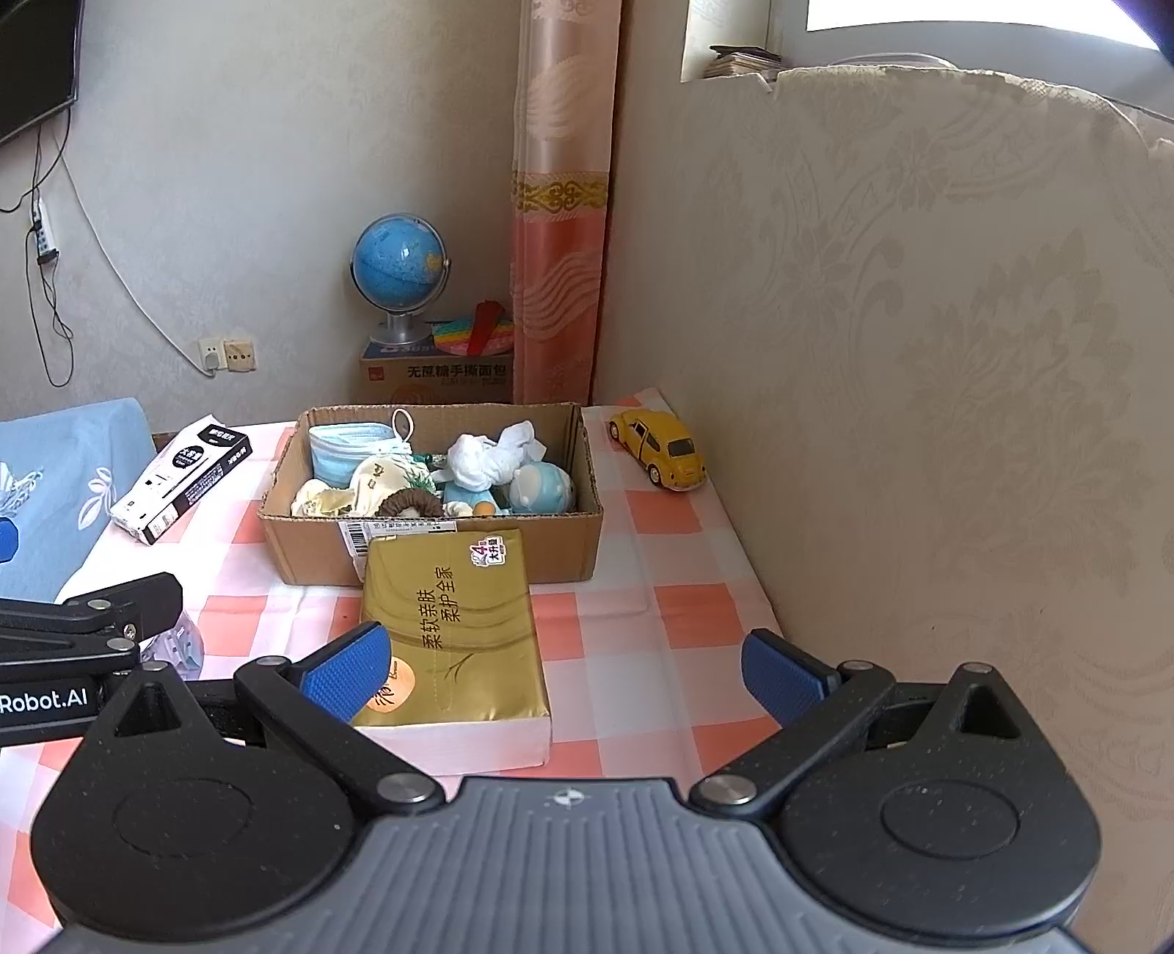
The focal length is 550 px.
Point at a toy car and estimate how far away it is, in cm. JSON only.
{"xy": [661, 446], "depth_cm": 46.9}
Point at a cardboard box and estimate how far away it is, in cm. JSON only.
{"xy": [315, 550], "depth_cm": 33.3}
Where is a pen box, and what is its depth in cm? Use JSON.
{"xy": [184, 478], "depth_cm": 41.8}
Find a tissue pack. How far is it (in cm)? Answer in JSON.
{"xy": [452, 632], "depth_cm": 26.9}
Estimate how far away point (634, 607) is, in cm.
36.9
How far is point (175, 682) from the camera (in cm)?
7.0
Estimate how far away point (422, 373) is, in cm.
110.7
